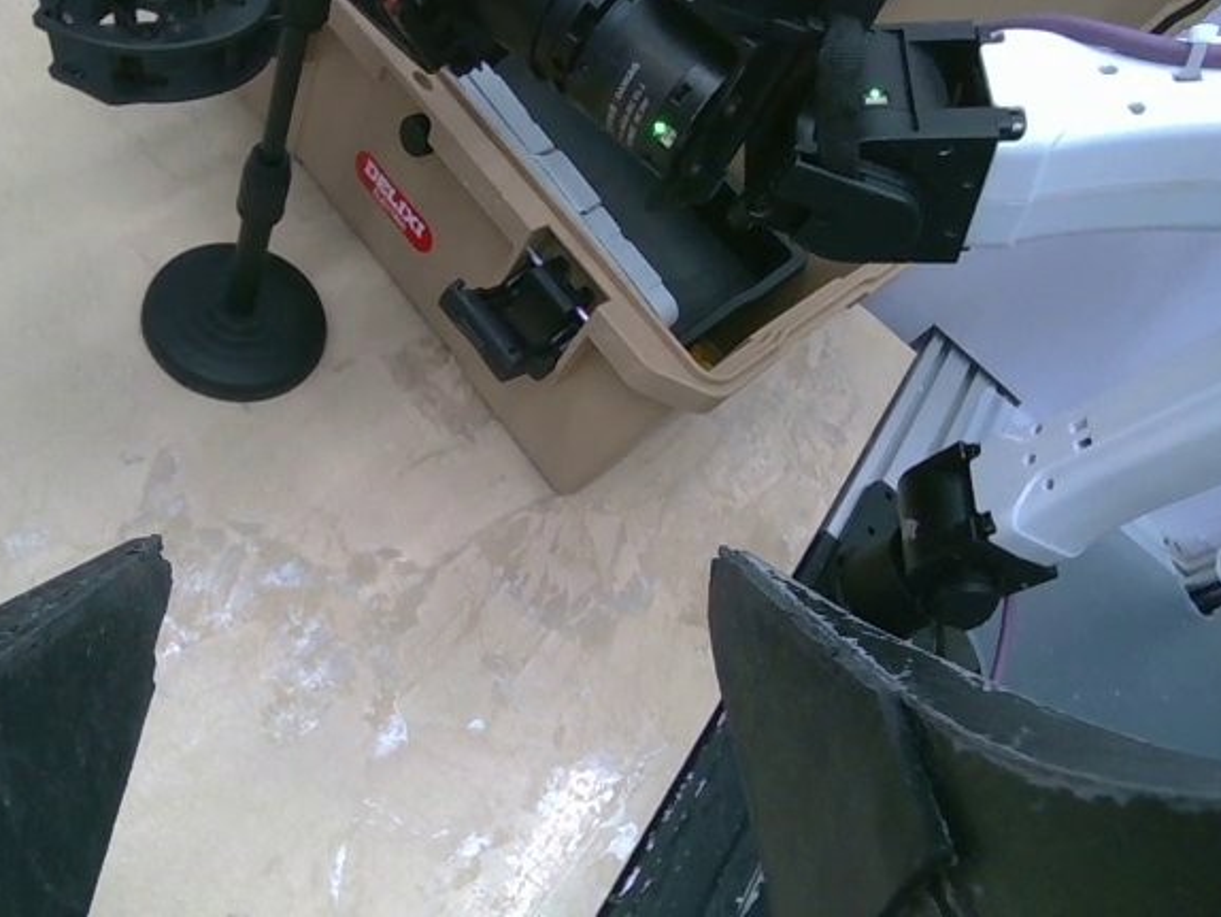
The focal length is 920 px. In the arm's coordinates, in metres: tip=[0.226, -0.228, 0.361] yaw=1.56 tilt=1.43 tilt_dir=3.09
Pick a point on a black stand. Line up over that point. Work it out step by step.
Black stand: at (232, 309)
Going straight down, the gripper lands at: (229, 858)
Error right in the image ≈ -0.045 m
Error up in the image ≈ 0.293 m
Image right, in the arm's axes = (cos(yaw), sin(yaw)) = (cos(1.56), sin(1.56)) = (0.011, 1.000)
Image up, in the arm's axes = (-sin(yaw), cos(yaw)) = (-1.000, 0.011)
Move = error right × image right + error up × image up = -0.045 × (0.011, 1.000) + 0.293 × (-1.000, 0.011) = (-0.293, -0.042) m
Goal = tip + move = (0.226, -0.228) + (-0.293, -0.042) = (-0.067, -0.270) m
Distance to move = √((-0.293)² + (-0.042)²) = 0.296 m
Already lined up (within 0.02 m)? 0.296 ≥ 0.02, so no
